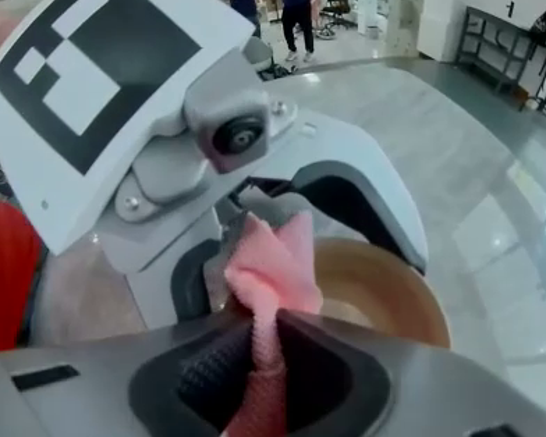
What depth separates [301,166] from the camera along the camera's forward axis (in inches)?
4.38

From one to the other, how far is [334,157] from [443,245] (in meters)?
0.169

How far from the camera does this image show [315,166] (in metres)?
0.112

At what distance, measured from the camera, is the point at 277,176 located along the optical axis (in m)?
0.111

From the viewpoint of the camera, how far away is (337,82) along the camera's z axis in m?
0.355

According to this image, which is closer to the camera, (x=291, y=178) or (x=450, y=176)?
(x=291, y=178)

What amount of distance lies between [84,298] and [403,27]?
4.135m

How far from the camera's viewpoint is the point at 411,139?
9.99 inches

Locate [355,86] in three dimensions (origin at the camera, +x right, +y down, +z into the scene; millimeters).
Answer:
(158, -248, 340)

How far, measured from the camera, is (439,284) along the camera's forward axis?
6.55 inches

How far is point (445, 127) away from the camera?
0.832 feet

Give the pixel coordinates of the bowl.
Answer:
(380,288)

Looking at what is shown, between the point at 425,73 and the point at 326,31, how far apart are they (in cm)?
237.4

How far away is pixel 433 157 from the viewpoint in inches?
9.14

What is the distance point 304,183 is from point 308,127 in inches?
1.29

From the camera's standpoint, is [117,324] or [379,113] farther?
[379,113]

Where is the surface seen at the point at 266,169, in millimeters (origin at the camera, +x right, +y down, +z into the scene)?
(-3, -26, 110)
